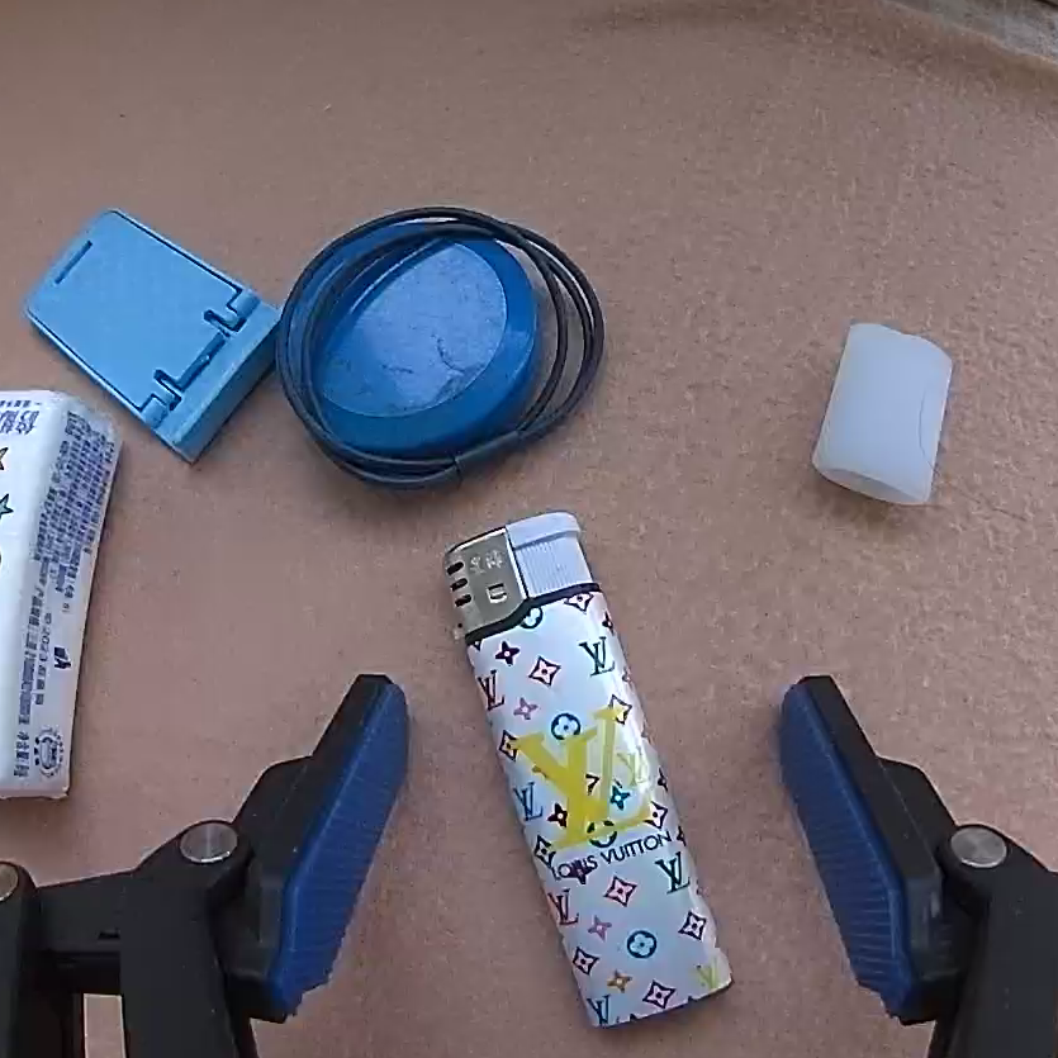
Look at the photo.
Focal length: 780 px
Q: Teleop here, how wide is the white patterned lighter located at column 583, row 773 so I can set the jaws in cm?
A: 2.3
